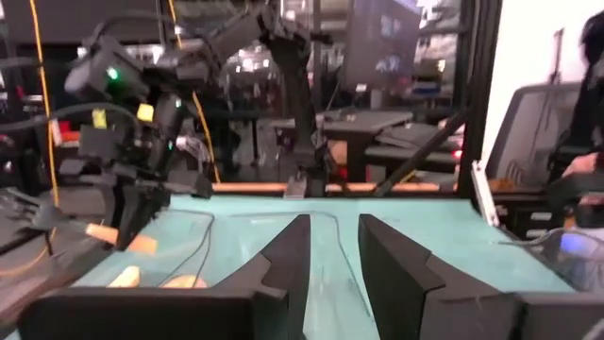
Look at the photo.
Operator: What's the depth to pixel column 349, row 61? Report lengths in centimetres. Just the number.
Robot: 99.5
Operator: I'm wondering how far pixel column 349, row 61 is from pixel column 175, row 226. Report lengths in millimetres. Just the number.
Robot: 726
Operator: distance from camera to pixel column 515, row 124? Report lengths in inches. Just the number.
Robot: 49.7
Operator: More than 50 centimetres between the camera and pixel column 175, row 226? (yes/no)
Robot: Yes
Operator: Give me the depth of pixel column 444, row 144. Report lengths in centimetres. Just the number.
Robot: 98.7
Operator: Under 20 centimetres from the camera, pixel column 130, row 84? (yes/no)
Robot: No
